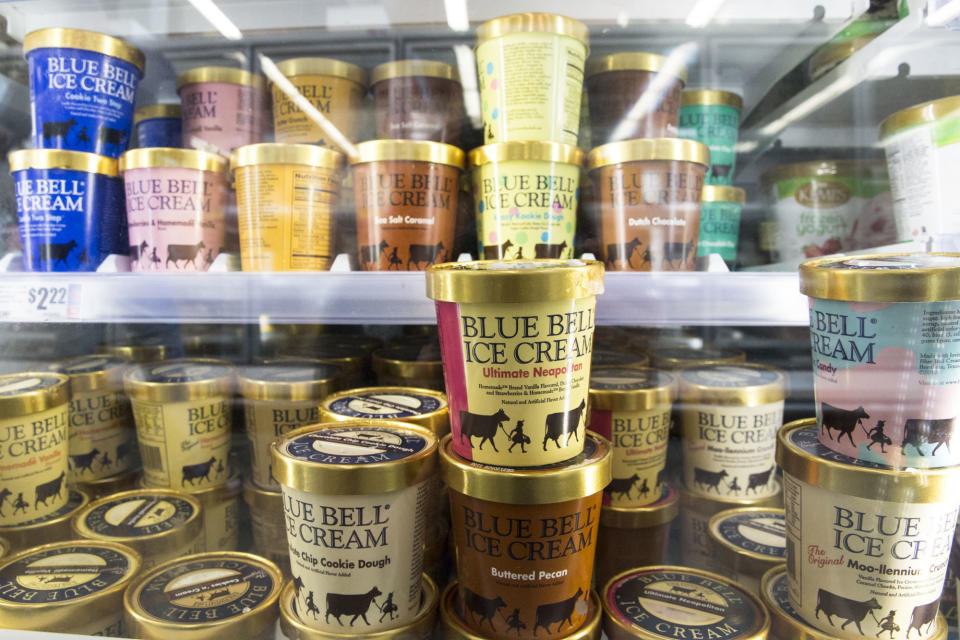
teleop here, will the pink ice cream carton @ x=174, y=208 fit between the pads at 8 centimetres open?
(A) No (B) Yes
A

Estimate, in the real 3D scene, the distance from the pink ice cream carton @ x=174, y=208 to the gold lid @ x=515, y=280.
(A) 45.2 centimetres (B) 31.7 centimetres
B

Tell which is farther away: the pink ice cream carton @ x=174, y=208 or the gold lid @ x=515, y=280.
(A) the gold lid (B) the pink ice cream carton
B

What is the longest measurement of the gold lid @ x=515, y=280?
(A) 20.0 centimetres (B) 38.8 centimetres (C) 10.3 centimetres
C

